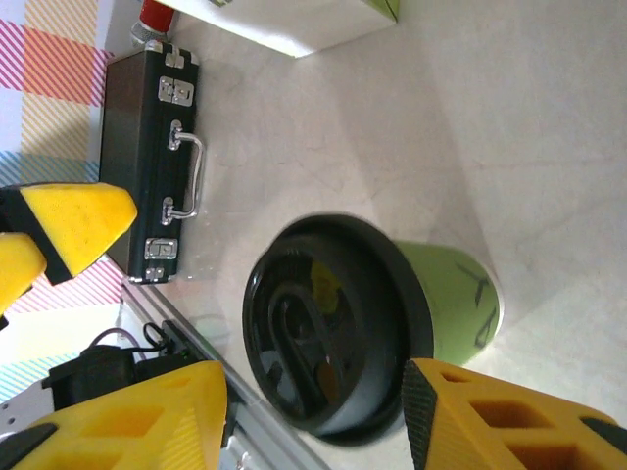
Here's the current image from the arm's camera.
measured depth of the surface at 243,87 (cm)	40.9
the lidded cup located at 338,338 distance from lens (cm)	13.0
line length the surface at 295,280 to the lidded cup located at 338,338 (cm)	2.8
measured depth of the surface at 450,156 (cm)	23.5
the surface at 604,39 or the surface at 313,364 in front	surface at 313,364
shallower of the surface at 295,280 and the surface at 79,79	surface at 295,280
distance camera to the surface at 330,317 (cm)	13.4
